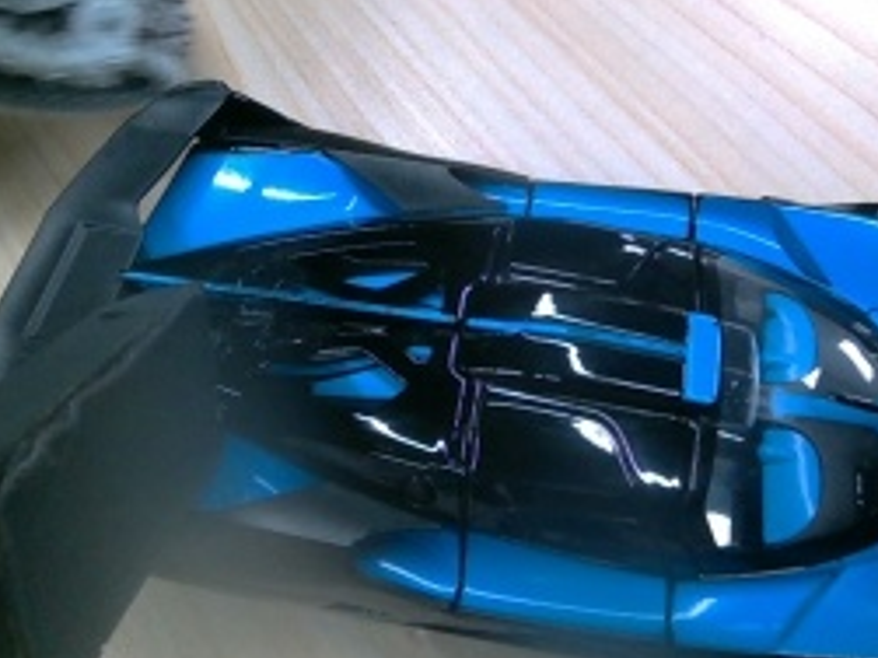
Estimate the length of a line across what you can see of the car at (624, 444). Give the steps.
Actual size ≈ 6.1 cm
Endpoints: (593, 631), (666, 193)
Apparent size = √((666 - 593)² + (631 - 193)²) = 444 px
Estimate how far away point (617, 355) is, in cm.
9.0
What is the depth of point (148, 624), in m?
0.11
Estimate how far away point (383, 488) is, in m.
0.09
